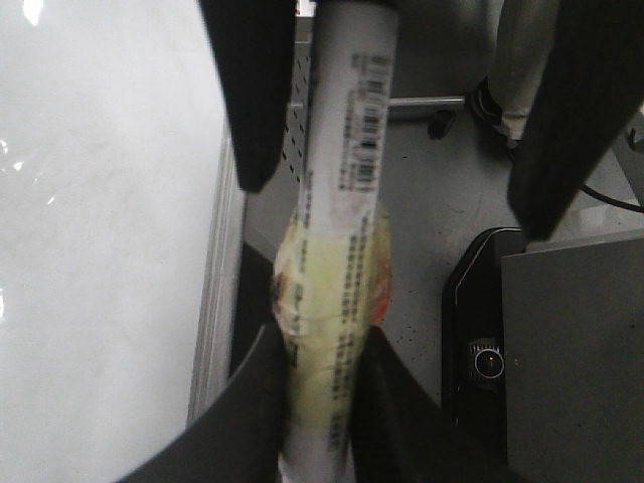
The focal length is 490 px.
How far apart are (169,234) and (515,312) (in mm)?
705

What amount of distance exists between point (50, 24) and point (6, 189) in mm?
83

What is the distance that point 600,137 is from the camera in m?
0.082

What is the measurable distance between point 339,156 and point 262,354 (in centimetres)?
4.1

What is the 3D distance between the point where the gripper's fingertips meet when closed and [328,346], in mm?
18

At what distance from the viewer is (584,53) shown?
0.251 ft

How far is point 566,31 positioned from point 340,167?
45 mm

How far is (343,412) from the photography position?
104mm

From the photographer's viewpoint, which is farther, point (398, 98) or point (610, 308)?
point (398, 98)

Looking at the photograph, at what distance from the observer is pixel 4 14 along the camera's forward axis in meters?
0.226

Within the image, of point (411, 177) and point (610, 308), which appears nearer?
point (610, 308)

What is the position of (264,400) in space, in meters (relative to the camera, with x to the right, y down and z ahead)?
(-0.010, 0.029, 0.081)

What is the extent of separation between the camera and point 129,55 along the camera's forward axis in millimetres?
265

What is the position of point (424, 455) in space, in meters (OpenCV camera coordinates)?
(0.014, 0.032, 0.067)

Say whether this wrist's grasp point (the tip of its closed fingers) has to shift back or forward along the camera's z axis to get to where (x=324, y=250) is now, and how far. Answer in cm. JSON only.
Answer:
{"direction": "back", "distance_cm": 2.0}

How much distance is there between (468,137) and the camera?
1179mm

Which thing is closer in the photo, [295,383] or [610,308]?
[295,383]

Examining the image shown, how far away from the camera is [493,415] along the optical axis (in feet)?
2.775

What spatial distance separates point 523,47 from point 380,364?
91.8cm

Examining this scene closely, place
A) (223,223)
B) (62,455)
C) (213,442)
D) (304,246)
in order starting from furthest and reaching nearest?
(223,223), (62,455), (304,246), (213,442)

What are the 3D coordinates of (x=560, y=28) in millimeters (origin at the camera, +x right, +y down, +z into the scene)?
(41, -34, 87)

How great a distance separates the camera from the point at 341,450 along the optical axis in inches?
4.18

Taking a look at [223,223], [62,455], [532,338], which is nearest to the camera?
[62,455]

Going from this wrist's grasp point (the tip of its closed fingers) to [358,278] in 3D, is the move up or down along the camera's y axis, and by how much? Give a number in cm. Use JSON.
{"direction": "up", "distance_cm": 2.2}

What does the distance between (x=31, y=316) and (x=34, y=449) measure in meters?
0.055

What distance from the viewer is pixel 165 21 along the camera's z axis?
0.284 metres

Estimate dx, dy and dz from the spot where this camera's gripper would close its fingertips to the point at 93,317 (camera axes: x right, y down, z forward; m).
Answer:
(-0.107, 0.012, 0.117)
